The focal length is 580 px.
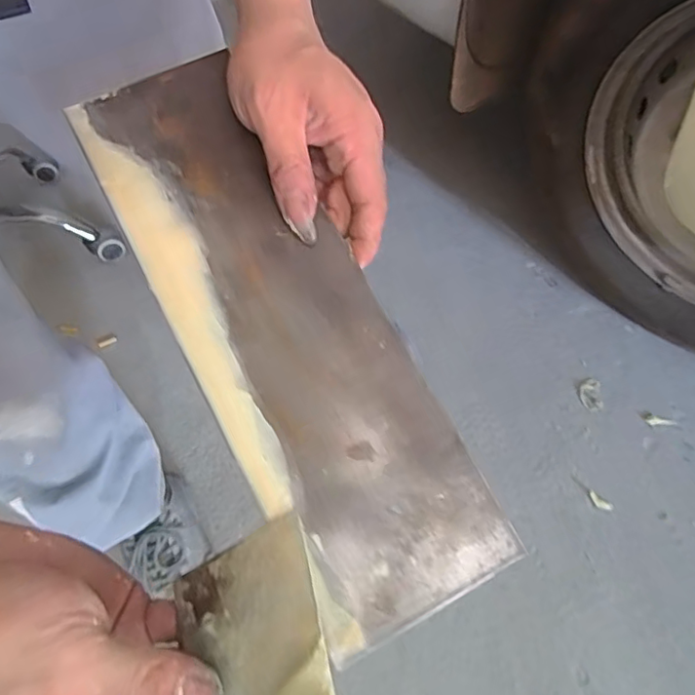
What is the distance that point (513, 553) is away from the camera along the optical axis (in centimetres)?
26.8

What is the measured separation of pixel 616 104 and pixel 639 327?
359 millimetres

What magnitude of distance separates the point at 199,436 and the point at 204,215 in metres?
0.624

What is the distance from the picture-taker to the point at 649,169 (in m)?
0.691

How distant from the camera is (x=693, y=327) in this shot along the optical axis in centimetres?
80.1

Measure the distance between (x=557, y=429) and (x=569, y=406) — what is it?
41 millimetres

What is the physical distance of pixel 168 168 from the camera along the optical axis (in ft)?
1.035

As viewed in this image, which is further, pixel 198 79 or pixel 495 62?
pixel 495 62

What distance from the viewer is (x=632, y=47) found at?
61.0 cm

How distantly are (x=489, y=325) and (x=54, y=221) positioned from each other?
797 mm

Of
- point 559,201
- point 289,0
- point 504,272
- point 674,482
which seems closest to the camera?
point 289,0

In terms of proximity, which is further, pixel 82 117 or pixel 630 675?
pixel 630 675

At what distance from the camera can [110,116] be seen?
32.3cm

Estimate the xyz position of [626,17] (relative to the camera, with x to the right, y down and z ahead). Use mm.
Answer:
(284, -337, 593)

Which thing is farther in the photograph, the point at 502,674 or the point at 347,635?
the point at 502,674

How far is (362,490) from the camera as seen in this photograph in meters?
0.273

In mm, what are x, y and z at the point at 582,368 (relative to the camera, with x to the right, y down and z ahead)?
(357, 33, 883)

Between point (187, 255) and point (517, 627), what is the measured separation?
2.002ft

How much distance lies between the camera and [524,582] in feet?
2.327

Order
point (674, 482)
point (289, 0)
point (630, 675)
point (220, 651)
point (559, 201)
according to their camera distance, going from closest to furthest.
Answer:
point (220, 651) < point (289, 0) < point (630, 675) < point (674, 482) < point (559, 201)

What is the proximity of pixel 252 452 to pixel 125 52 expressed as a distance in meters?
0.361

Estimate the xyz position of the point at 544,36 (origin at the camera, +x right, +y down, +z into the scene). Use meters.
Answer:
(0.234, -0.370, 0.694)

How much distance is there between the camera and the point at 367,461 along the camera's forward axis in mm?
276
